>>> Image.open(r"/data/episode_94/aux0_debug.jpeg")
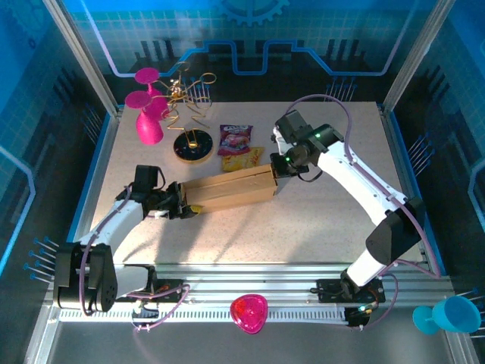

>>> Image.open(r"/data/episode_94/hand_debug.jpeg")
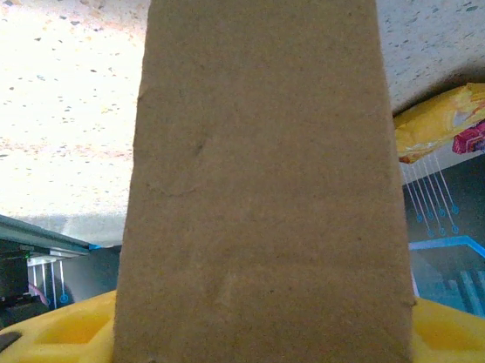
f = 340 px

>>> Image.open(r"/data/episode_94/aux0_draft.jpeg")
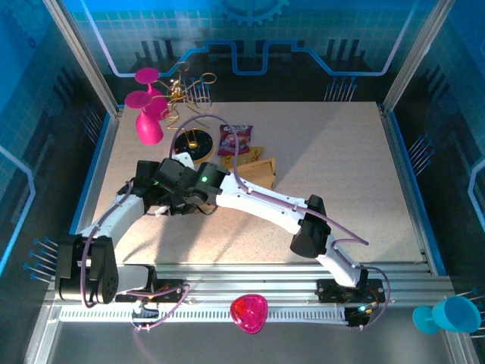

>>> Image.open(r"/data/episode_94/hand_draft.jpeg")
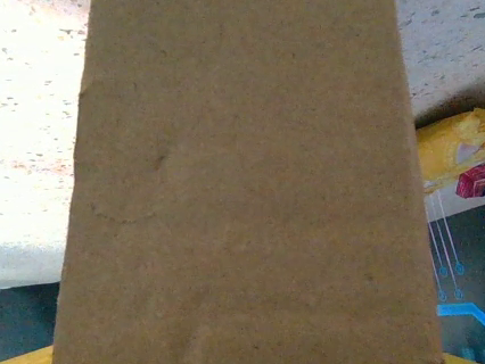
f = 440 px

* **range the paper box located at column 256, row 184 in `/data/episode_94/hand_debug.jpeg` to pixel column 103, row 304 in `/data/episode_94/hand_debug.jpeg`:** 4.3 cm
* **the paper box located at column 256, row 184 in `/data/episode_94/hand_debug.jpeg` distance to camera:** 5.8 cm
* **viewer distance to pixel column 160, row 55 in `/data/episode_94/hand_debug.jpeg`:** 6.3 cm
